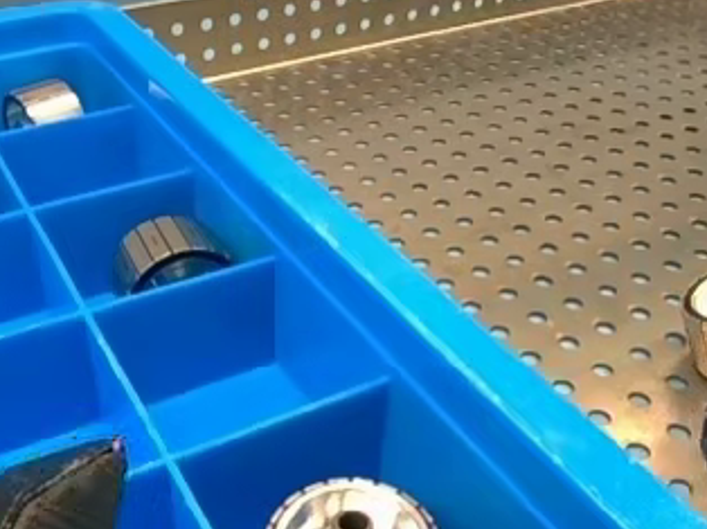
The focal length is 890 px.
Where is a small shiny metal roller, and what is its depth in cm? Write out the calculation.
Position in the image: (41, 104)
Endpoints: (3, 110), (78, 95)
Size in pixels = √((78 - 3)² + (110 - 95)²) = 76 px
True size ≈ 2.8 cm
Distance = focal length × true size / size in pixels = 890 × 2.8 / 76 = 32.8 cm
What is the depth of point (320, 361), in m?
0.22
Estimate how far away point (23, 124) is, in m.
0.32
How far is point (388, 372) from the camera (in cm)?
19.0
